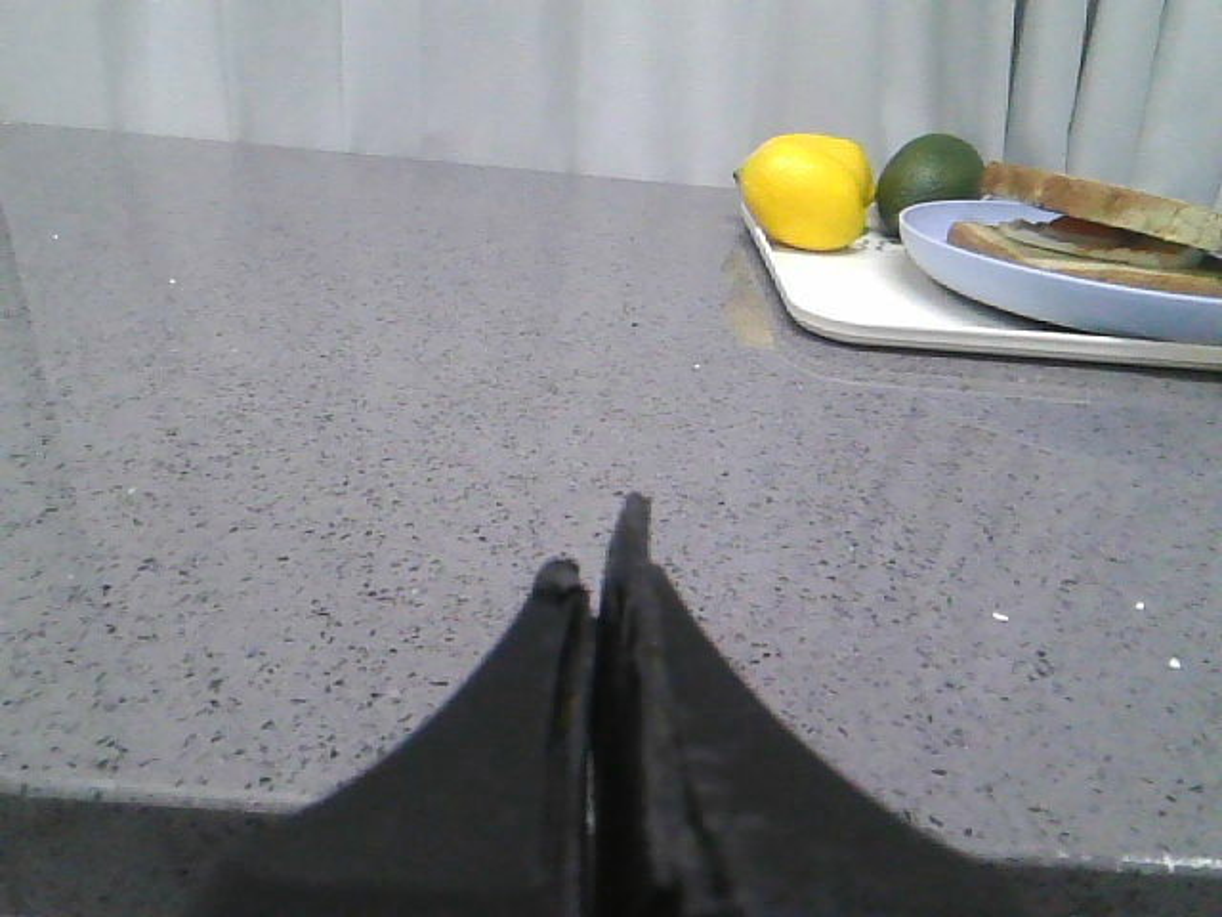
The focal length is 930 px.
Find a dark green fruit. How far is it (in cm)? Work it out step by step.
Pixel: (930, 176)
Edges: (875, 201), (978, 154)
Size in pixels = sqrt((978 - 875)^2 + (201 - 154)^2) = 113 px
Physical size ≈ 7.1 cm
Depth = focal length * physical size / size in pixels = 930 * 7.1 / 113 = 58.4 cm
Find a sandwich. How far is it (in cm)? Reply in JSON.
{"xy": [1098, 218], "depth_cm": 48.4}
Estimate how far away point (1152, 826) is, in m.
0.196
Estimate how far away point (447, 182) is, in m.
0.696
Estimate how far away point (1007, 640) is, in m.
0.249
